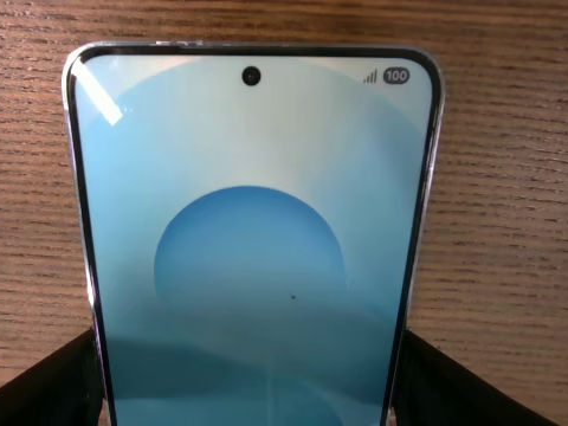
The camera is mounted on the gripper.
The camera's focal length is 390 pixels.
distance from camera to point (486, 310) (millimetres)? 102 mm
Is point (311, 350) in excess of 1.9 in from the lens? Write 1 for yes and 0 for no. 1
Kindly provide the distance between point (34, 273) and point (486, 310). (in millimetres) 113 mm
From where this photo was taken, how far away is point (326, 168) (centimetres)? 7.2 cm
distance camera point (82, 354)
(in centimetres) 7.8 cm
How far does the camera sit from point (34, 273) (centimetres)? 8.8 cm
